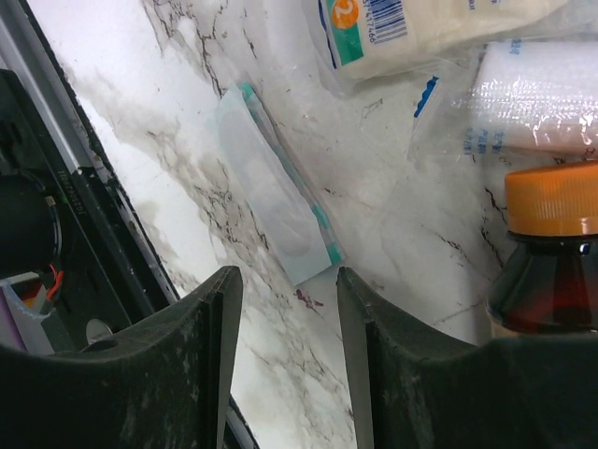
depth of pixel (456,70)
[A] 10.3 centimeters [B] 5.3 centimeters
A

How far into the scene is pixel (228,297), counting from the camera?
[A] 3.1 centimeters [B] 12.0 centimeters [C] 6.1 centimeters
B

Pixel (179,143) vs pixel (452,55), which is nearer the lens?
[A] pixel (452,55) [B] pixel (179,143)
A

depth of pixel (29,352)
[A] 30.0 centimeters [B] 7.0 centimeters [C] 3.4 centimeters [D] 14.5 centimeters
A

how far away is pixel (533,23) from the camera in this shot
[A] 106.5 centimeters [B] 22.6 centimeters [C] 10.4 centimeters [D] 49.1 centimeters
C

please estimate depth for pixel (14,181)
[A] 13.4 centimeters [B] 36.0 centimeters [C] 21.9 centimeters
C

